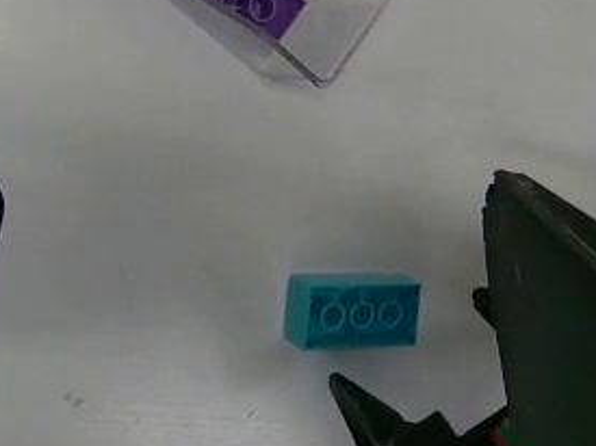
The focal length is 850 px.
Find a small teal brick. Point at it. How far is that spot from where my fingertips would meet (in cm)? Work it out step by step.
Where the fingertips would meet: pixel (223, 192), depth ≈ 14.9 cm
Small teal brick: pixel (337, 310), depth ≈ 41.0 cm
Forward = object depth - fingertip depth = 41.0 - 14.9 = 26.1 cm
Right of the fingertips ≈ 4.4 cm
Down from the fingertips ≈ 8.6 cm
Distance = √(forward² + right² + down²) = √(26.1² + 4.4² + 8.6²) = 27.8 cm
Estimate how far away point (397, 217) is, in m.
0.444
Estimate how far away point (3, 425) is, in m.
0.369
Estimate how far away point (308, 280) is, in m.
0.411
